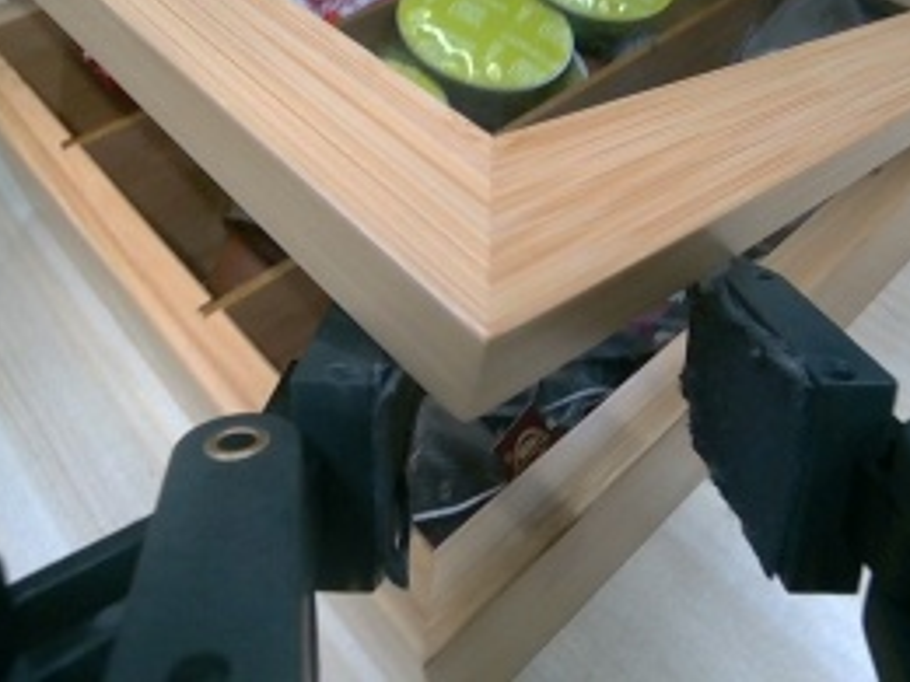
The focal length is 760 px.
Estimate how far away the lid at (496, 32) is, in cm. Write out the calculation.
Actual size ≈ 5.3 cm
Endpoints: (400, 1), (570, 57)
Apparent size = sqrt((570 - 400)^2 + (57 - 1)^2) = 179 px
Depth = focal length * actual size / apparent size = 760 * 5.3 / 179 = 22.5 cm
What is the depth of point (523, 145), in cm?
8.9
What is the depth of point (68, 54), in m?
0.238
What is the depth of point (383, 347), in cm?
8.0
